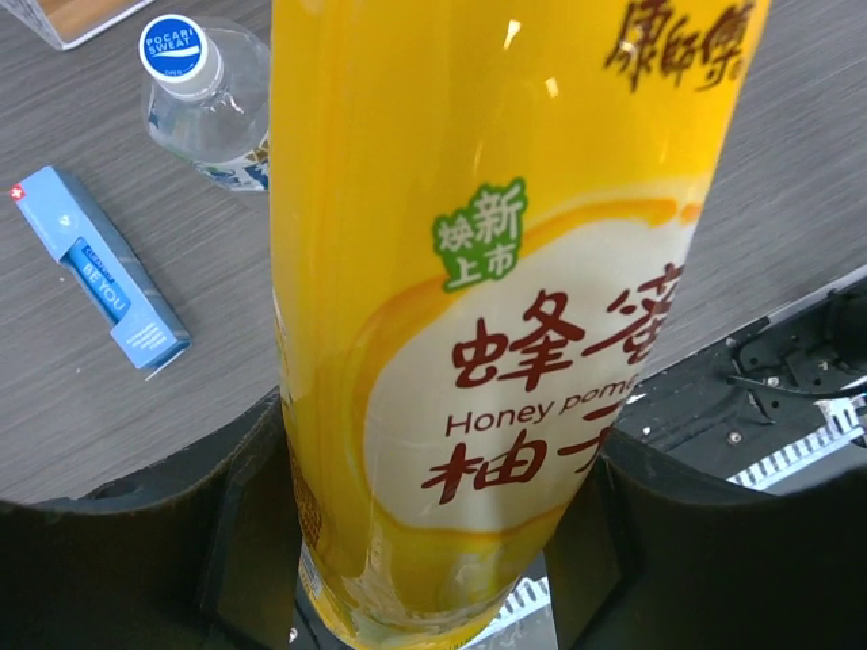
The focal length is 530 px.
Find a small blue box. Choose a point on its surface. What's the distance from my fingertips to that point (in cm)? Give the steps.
Where the fingertips would meet: at (422, 393), depth: about 14.9 cm
Small blue box: at (52, 199), depth: about 38.2 cm
Forward = object depth - fingertip depth = 38.2 - 14.9 = 23.3 cm
Right of the fingertips: about -27.5 cm
Down from the fingertips: about -11.1 cm
Total distance = sqrt(forward^2 + right^2 + down^2) = sqrt(23.3^2 + (-27.5)^2 + (-11.1)^2) = 37.7 cm
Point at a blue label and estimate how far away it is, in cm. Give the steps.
Position in the image: (172, 44)
Edges: (152, 26), (193, 67)
Span in pixels = sqrt((193 - 152)^2 + (67 - 26)^2) = 58 px
Actual span: about 2.4 cm
Distance from the camera = focal length * actual span / span in pixels = 530 * 2.4 / 58 = 21.9 cm
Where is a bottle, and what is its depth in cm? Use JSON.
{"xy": [206, 64], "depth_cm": 22.8}
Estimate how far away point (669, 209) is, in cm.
6.1
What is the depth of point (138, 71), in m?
0.41
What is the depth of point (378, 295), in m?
0.06
